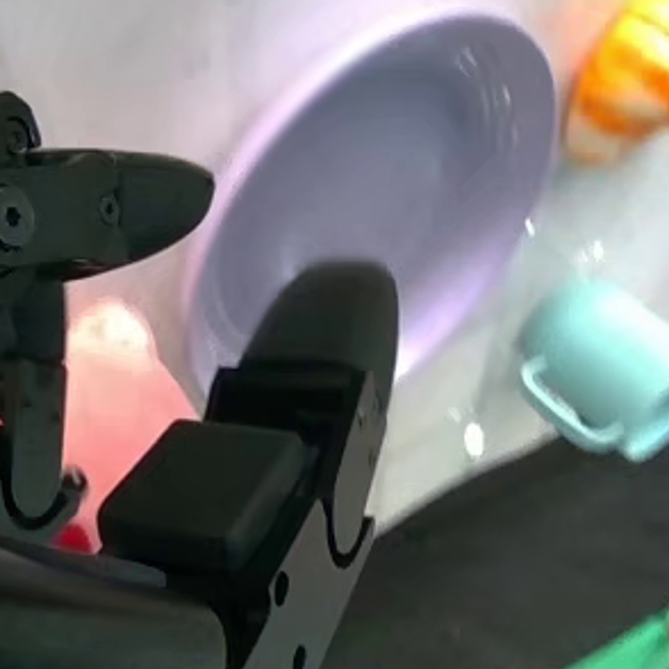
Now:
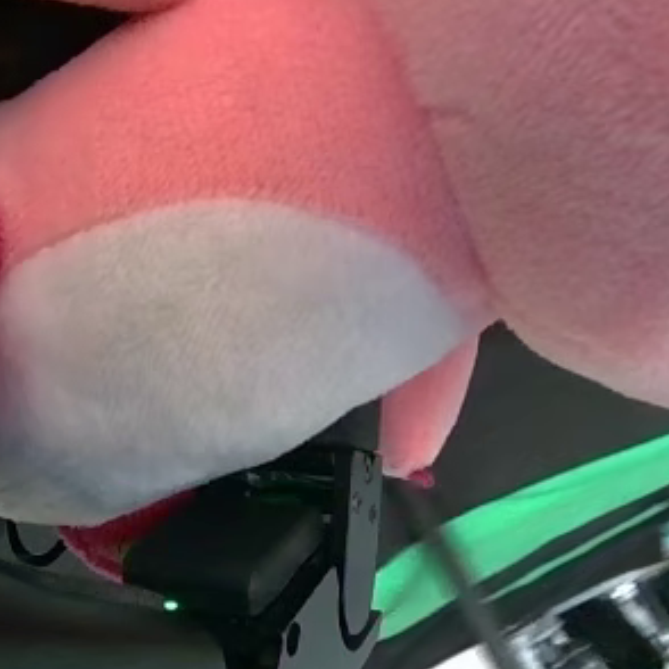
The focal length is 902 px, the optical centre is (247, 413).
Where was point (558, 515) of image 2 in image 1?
out of view
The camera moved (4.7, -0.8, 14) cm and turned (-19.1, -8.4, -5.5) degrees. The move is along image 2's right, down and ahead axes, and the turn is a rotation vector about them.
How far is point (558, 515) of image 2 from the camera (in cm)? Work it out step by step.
In image 1: out of view, so can't triangulate
Depth by eye: about 82.8 cm
